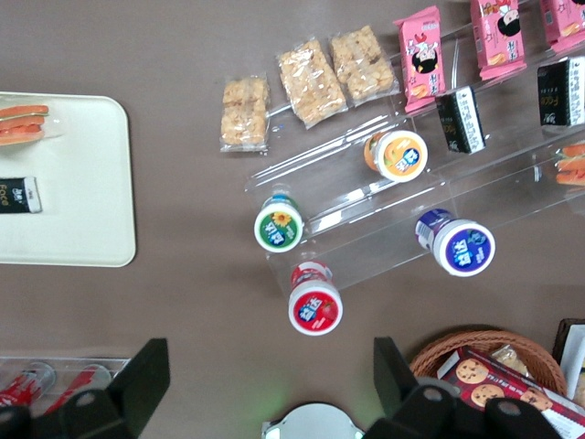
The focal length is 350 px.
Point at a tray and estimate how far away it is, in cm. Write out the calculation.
Location: (79, 166)
Edges: (67, 95), (67, 264)
Size in the image = 264 − 95 = 169 px
Real size ≈ 26.9 cm
Depth = focal length × real size / size in the image = 350 × 26.9 / 169 = 55.7 cm
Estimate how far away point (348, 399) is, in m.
0.648
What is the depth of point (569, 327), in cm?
59.9
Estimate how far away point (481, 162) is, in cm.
54.5
